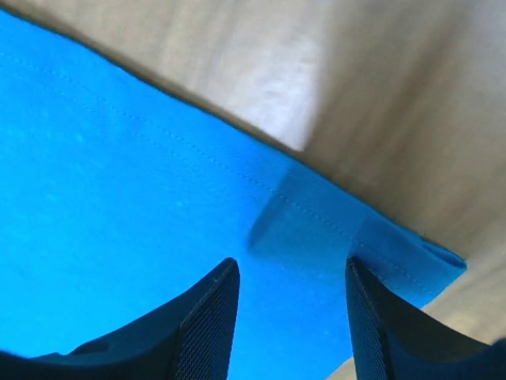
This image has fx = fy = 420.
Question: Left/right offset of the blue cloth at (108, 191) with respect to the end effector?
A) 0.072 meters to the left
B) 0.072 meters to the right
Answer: A) 0.072 meters to the left

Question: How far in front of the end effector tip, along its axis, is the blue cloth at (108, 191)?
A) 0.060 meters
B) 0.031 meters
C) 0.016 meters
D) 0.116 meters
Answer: B) 0.031 meters

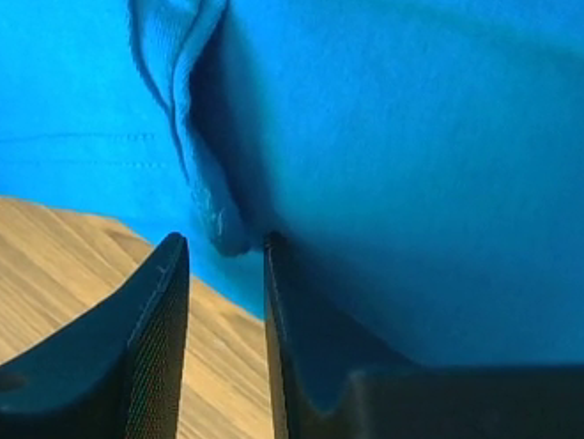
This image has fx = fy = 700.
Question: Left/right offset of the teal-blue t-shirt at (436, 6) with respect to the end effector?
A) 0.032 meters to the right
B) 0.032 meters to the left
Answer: A) 0.032 meters to the right

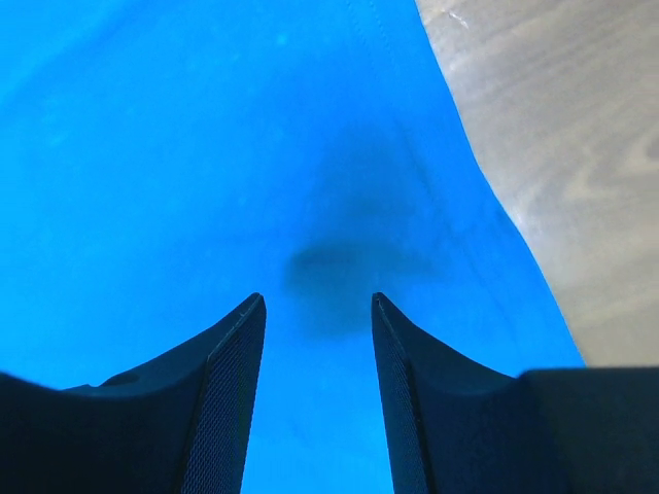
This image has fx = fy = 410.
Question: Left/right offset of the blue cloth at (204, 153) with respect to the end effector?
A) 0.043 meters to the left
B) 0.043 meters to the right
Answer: A) 0.043 meters to the left

